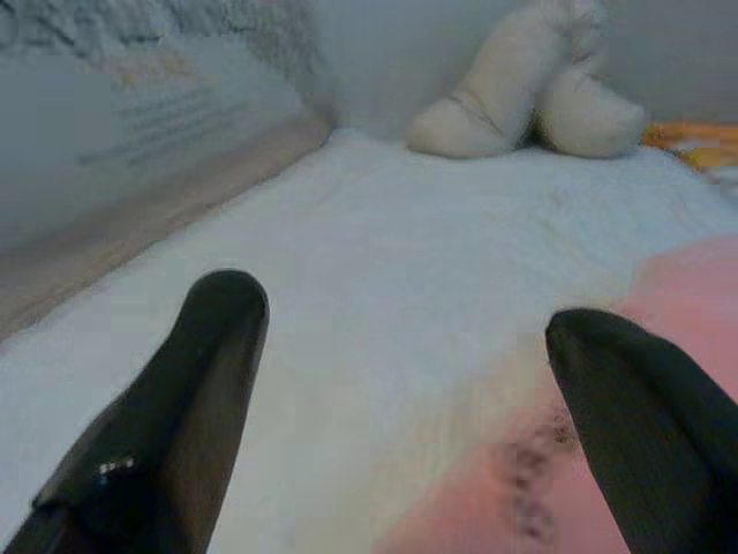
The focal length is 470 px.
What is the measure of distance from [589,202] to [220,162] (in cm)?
60.5

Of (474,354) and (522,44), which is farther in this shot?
(522,44)

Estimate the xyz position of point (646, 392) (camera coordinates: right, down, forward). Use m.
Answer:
(0.042, 0.017, 0.071)

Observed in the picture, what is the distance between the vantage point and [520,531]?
15.9 cm

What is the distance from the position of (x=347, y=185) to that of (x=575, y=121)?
0.477m

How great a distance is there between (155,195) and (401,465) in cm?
55.0

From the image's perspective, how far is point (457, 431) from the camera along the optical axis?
32.8 cm

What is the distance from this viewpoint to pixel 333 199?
0.767 m

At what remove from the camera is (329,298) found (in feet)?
1.620

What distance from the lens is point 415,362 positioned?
396 mm

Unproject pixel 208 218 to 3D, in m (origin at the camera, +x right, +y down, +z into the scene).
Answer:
(-0.245, -0.093, 0.706)

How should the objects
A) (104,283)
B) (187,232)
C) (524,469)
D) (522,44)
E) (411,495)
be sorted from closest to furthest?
(524,469) → (411,495) → (104,283) → (187,232) → (522,44)

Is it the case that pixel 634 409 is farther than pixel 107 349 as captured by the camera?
No

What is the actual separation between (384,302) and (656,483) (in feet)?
1.364

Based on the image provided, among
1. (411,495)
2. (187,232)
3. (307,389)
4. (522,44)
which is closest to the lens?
(411,495)

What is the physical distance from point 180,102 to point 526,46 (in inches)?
25.56

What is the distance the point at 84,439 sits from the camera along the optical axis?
0.204ft

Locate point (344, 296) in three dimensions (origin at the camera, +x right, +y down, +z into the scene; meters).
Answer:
(-0.028, 0.017, 0.498)

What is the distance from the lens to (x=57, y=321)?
47.2 cm

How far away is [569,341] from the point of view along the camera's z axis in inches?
3.80

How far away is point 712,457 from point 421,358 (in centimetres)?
34.3

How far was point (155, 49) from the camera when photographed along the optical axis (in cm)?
68.3

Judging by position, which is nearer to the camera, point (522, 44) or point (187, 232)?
point (187, 232)
